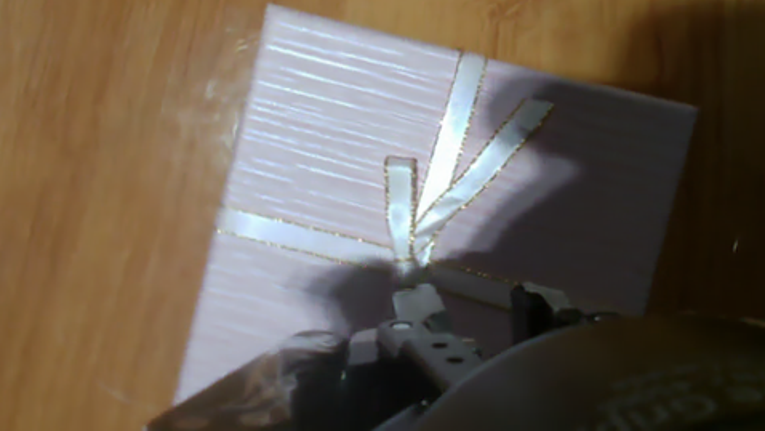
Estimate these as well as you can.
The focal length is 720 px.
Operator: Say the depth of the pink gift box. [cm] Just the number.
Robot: 24.9
